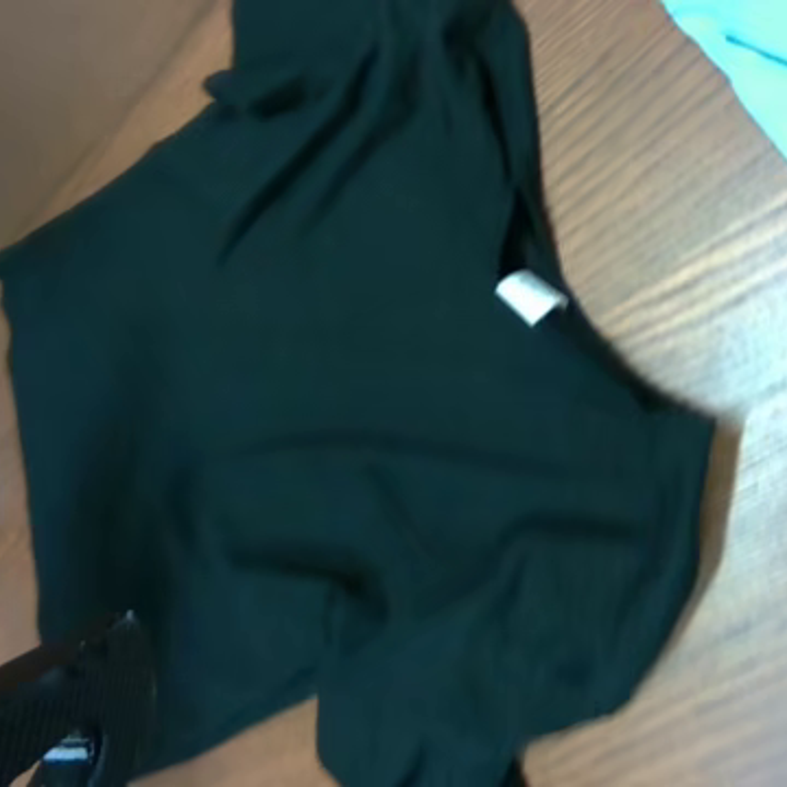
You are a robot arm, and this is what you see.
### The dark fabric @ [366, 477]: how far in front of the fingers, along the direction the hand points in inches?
11.6 inches along the approach axis.

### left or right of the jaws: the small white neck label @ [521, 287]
Easy: right.

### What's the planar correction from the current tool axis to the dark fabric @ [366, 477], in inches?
The in-plane displacement from the gripper axis to the dark fabric @ [366, 477] amounts to 2.8 inches left and 6.1 inches down.

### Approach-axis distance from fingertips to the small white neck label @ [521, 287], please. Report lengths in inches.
10.6 inches in the pointing direction.

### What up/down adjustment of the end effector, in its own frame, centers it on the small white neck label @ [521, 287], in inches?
The up/down move of the end effector in its own frame that lines it up with the small white neck label @ [521, 287] is 1.1 inches down.

